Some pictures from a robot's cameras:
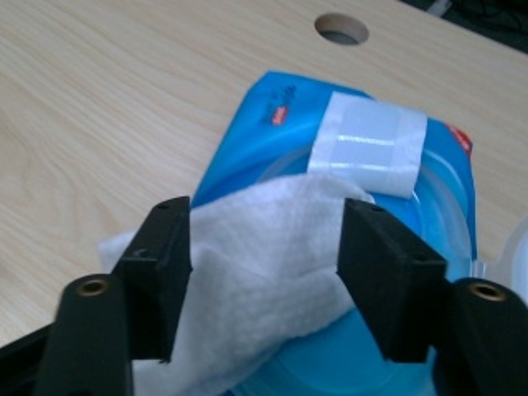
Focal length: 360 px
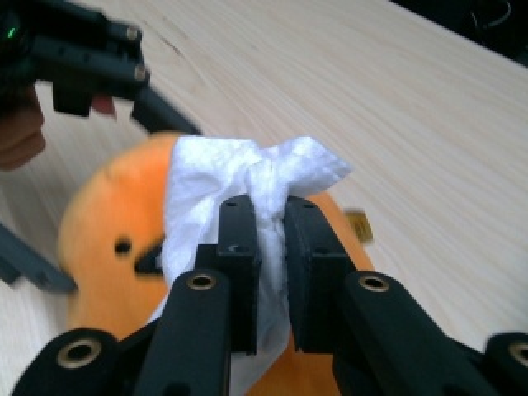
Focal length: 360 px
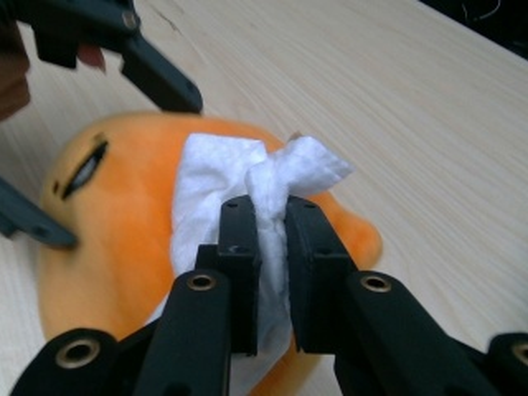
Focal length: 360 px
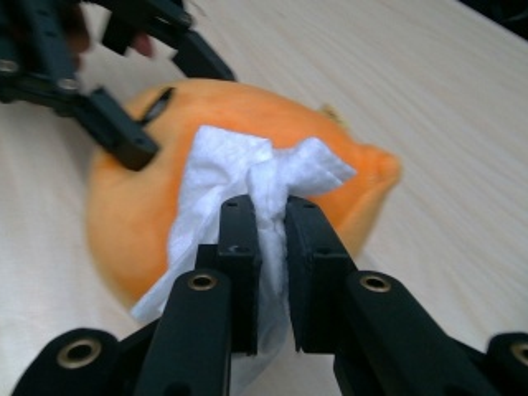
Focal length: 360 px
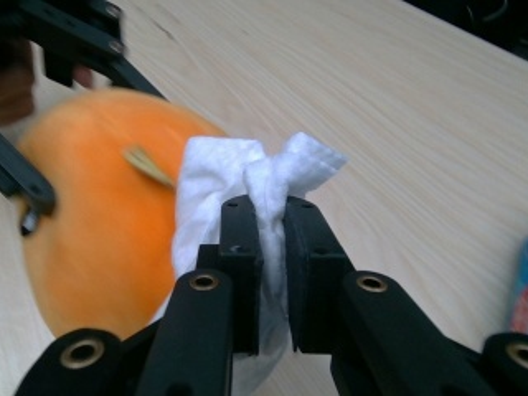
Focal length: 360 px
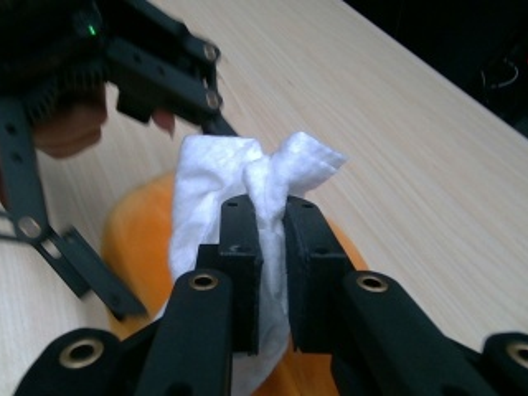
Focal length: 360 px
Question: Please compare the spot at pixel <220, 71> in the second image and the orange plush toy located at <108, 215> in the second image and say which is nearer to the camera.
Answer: The orange plush toy located at <108, 215> in the second image

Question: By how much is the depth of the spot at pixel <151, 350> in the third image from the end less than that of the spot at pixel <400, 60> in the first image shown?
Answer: 264 mm

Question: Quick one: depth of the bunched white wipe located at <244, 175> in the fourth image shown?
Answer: 106 mm

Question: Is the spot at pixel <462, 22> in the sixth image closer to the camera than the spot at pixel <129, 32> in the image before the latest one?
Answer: No

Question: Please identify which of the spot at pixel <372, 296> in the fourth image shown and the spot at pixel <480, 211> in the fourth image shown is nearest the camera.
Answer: The spot at pixel <372, 296> in the fourth image shown

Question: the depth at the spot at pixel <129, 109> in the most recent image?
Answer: 169 mm

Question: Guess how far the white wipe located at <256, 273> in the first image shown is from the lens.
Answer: 103 mm

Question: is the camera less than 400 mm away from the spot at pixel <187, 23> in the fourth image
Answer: Yes

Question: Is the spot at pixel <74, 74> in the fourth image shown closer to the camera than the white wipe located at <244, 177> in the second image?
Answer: No

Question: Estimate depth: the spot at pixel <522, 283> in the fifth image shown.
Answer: 221 mm

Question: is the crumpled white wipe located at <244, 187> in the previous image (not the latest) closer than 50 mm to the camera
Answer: No

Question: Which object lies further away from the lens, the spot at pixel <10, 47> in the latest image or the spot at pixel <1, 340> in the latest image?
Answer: The spot at pixel <1, 340> in the latest image

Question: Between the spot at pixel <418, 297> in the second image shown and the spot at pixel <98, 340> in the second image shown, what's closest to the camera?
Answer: The spot at pixel <98, 340> in the second image shown

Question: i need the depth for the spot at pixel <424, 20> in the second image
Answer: 501 mm

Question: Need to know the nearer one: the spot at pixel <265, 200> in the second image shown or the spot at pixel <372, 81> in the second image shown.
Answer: The spot at pixel <265, 200> in the second image shown

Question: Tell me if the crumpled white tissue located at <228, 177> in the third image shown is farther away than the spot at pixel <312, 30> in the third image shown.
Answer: No

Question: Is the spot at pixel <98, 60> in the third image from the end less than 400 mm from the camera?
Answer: Yes

